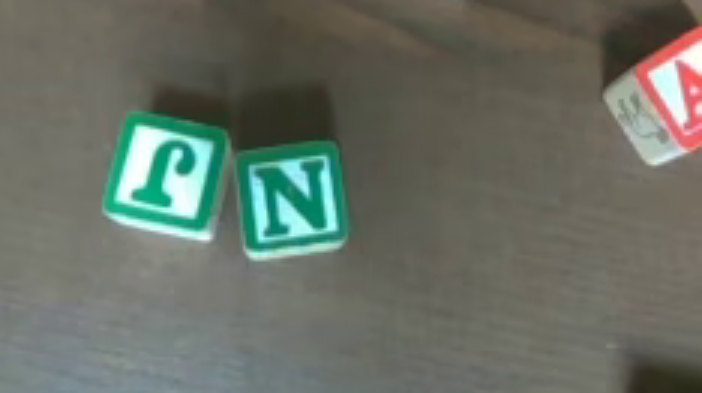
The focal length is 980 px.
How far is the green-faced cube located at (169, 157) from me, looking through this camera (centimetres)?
I'd estimate 27.3 centimetres.

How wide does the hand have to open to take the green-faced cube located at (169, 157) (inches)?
I'd put it at 1.2 inches.

